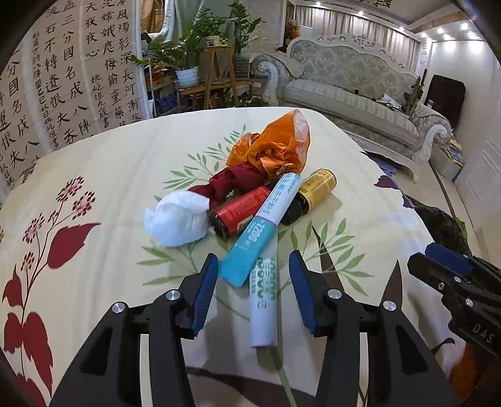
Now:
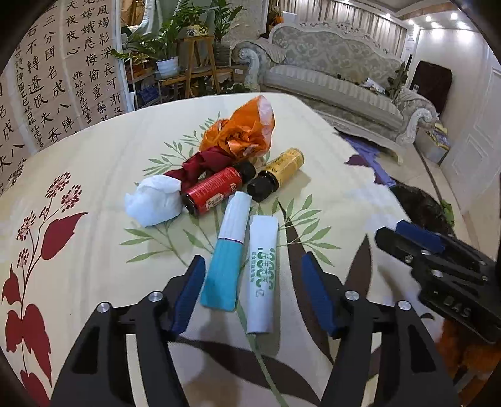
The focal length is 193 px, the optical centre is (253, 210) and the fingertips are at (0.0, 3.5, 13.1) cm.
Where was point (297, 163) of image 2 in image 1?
[329, 185]
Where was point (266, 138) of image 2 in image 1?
[301, 157]
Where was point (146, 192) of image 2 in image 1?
[169, 210]
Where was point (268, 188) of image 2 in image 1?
[298, 211]
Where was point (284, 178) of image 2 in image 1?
[315, 201]
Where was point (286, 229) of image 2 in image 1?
[320, 257]
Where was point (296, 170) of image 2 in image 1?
[328, 192]
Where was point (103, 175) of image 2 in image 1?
[119, 184]
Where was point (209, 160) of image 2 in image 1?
[239, 177]
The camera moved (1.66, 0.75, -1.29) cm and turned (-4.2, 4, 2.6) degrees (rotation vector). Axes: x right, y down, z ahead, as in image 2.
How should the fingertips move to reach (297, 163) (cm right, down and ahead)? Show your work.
Match in image 1: (329, 185)
Lens distortion: too large to triangulate
Depth ≈ 18.7 cm
Right of the camera ≈ 4.5 cm
Down from the camera ≈ -4.7 cm
Offset = (right, down, depth) - fingertips = (4.5, -4.7, 18.7) - (0.0, 3.5, 13.1) = (4.5, -8.2, 5.6) cm
Between the fingers? no
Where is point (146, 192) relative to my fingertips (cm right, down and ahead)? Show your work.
Match in image 1: (169, 210)
Lens distortion: too large to triangulate
Depth ≈ 12.8 cm
Right of the camera ≈ -8.0 cm
Down from the camera ≈ -1.4 cm
Offset = (right, down, depth) - fingertips = (-8.0, -1.4, 12.8) - (0.0, 3.5, 13.1) = (-8.0, -4.9, -0.3) cm
Between the fingers? no
